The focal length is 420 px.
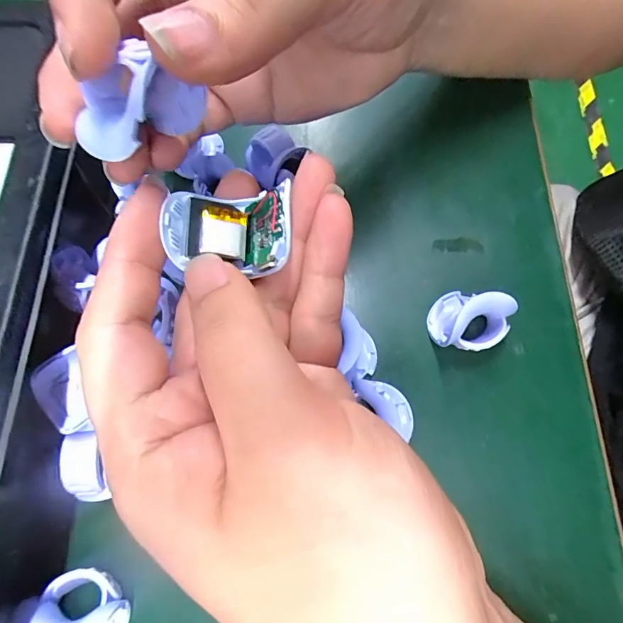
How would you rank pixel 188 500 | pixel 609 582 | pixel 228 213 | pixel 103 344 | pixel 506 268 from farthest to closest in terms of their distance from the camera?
pixel 506 268
pixel 609 582
pixel 228 213
pixel 103 344
pixel 188 500

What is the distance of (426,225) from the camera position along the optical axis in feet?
0.781

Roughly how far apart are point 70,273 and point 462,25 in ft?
0.687

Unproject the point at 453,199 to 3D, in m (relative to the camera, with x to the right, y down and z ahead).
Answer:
(0.082, -0.066, 0.243)

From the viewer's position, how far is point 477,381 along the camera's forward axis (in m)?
0.210

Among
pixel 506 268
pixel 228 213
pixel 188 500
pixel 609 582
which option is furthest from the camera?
pixel 506 268

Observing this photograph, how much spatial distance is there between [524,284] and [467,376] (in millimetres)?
61

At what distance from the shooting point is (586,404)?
0.209 meters

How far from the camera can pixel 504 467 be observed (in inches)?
7.68

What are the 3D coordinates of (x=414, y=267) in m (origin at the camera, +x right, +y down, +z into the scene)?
(0.057, -0.024, 0.233)

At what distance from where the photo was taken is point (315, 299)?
0.137m

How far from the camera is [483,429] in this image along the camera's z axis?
203 millimetres

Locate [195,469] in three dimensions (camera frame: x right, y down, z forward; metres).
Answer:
(-0.027, 0.036, 0.096)

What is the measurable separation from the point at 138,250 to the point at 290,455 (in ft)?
0.266

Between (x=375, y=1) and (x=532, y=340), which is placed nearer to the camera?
(x=375, y=1)

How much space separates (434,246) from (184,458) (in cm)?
18.1

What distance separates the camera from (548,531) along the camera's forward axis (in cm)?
18.8

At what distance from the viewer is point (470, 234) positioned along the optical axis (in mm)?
233

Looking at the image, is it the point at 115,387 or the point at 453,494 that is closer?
the point at 115,387

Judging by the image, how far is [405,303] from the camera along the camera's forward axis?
22.9cm

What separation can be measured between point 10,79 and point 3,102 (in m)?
0.018

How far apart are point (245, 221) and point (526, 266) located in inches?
6.54

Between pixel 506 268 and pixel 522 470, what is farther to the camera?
pixel 506 268
